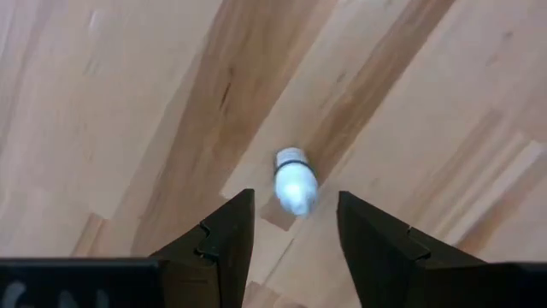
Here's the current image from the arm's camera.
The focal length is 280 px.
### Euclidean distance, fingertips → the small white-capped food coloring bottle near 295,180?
Looks like 0.4 in.

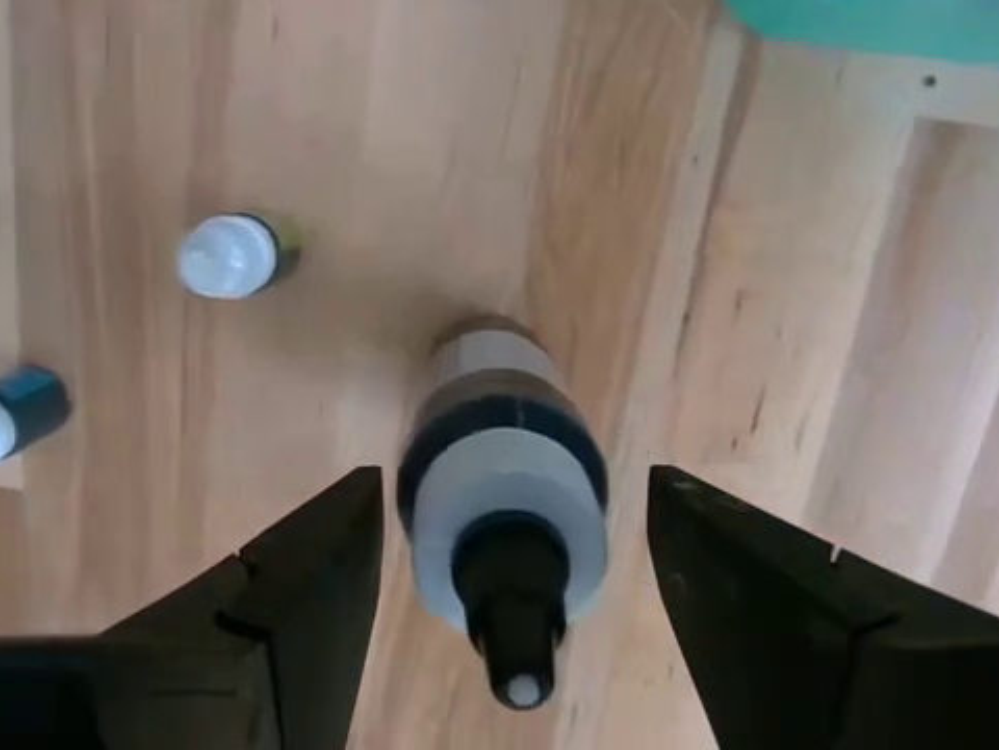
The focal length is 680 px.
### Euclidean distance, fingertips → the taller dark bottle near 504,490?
Looks like 0.7 in.

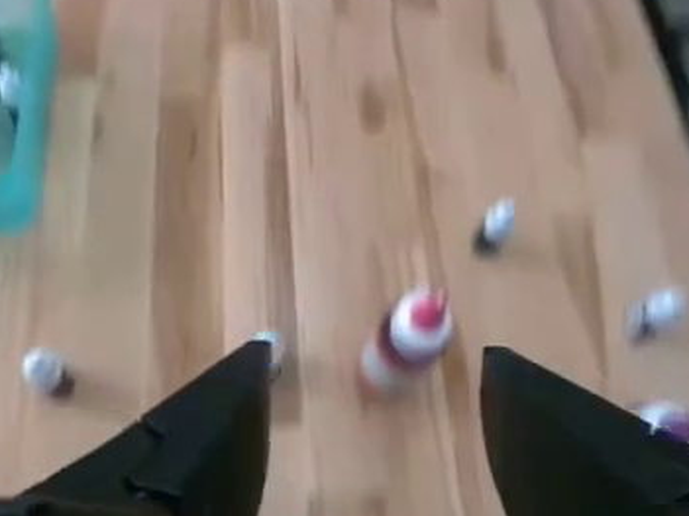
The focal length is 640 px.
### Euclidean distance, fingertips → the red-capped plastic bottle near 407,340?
Looks like 7.6 in.

